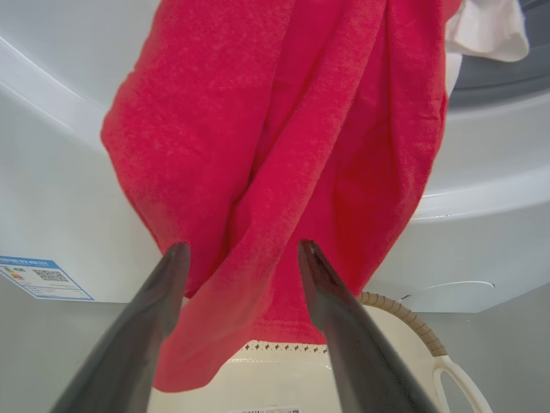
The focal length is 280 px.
Seen from the camera, pixel [427, 275] lies at a depth of 12.5 in.
The depth of pixel [91, 267] is 9.7 in.
Pixel [98, 78] is at a depth of 5.0 in.
As the crow flies, pixel [360, 188] to pixel [63, 261] is 10.1 in.
Seen from the camera, pixel [362, 322] lies at a depth of 2.8 in.
The range from the camera to pixel [482, 269] is 12.4 in.
Along the camera's viewing axis, pixel [360, 188] is 5.8 in out.
As the crow flies, pixel [482, 269] to pixel [91, 267] is 15.6 in.
